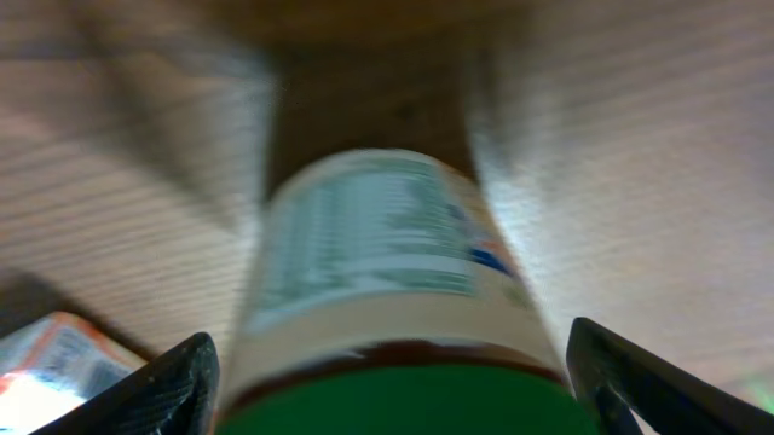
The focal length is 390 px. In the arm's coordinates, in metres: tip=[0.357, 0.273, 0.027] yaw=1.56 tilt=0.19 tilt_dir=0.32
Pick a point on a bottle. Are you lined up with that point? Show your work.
Bottle: pixel (387, 278)
Spot straight below the gripper: (376, 260)
Gap right in the picture ≈ 0.000 m
Gap up in the picture ≈ 0.037 m, ignoring height (the point only appears below the landing spot because of the viewpoint)
Picture right, in the arm's axes = (cos(yaw), sin(yaw)) = (cos(1.56), sin(1.56)) = (0.011, 1.000)
Picture up, in the arm's axes = (-sin(yaw), cos(yaw)) = (-1.000, 0.011)
Move = gap right * picture right + gap up * picture up = 0.000 * (0.011, 1.000) + 0.037 * (-1.000, 0.011) = (-0.037, 0.000) m
Target = tip + move = (0.357, 0.273) + (-0.037, 0.000) = (0.320, 0.273) m
Length of the move = sqrt((-0.037)^2 + 0.000^2) = 0.037 m
Lined up (within 0.02 m)? 0.037 >= 0.02, so no
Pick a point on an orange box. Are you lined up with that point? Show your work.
Orange box: pixel (55, 352)
Spot straight below the gripper: (376, 260)
Gap right in the picture ≈ -0.098 m
Gap up in the picture ≈ -0.017 m
Picture right, in the arm's axes = (cos(yaw), sin(yaw)) = (cos(1.56), sin(1.56)) = (0.011, 1.000)
Picture up, in the arm's axes = (-sin(yaw), cos(yaw)) = (-1.000, 0.011)
Move = gap right * picture right + gap up * picture up = -0.098 * (0.011, 1.000) + (-0.017) * (-1.000, 0.011) = (0.016, -0.098) m
Target = tip + move = (0.357, 0.273) + (0.016, -0.098) = (0.373, 0.175) m
Length of the move = sqrt(0.016^2 + (-0.098)^2) = 0.099 m
Lined up (within 0.02 m)? 0.099 >= 0.02, so no
